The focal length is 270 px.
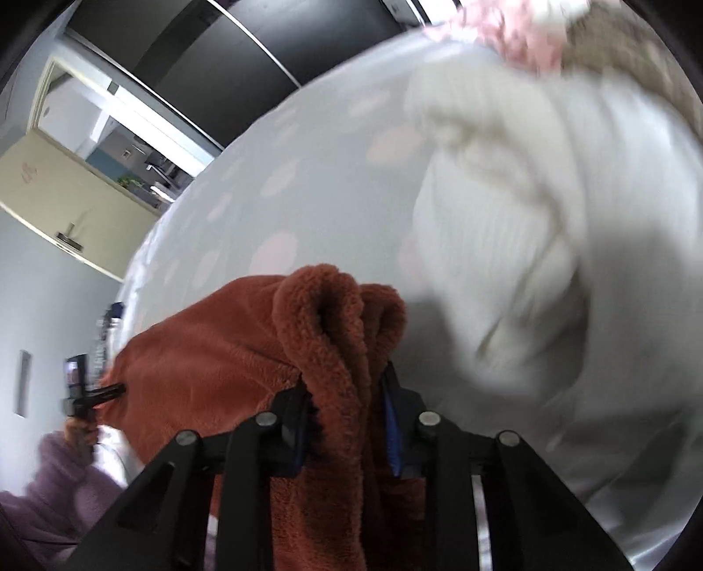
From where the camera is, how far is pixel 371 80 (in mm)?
340

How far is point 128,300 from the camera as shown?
30.07 inches

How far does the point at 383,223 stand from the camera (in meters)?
0.213

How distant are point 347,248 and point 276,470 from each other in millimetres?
185

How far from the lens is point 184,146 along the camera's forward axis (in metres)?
1.519

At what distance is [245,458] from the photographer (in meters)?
0.060

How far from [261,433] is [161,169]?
4.437 meters

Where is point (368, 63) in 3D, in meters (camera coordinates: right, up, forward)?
(0.045, 0.456, 0.383)

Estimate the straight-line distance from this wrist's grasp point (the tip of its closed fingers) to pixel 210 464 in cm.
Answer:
8.0

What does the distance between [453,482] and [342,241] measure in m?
0.206

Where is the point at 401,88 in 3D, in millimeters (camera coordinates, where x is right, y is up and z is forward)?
(75, 279, 278)

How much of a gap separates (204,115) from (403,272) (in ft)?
6.459

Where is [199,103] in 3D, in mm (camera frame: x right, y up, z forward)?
(-976, 1281, 1260)

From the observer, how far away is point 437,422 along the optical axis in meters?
0.075

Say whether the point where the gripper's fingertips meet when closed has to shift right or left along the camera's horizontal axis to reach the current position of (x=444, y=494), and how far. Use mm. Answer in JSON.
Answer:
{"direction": "right", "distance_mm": 23}

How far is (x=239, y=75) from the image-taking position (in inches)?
44.12

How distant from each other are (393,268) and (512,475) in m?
0.156

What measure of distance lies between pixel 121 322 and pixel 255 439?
3.175 ft

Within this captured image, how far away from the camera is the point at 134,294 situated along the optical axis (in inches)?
28.10

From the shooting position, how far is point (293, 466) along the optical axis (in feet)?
0.215
